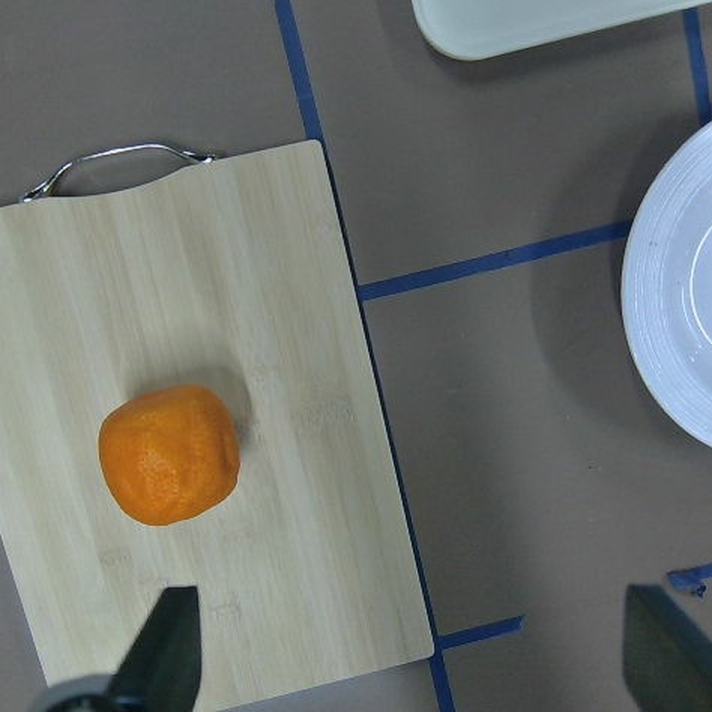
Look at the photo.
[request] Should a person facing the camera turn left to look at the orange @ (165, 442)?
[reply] No
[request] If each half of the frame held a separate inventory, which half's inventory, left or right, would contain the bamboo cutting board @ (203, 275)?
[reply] Left
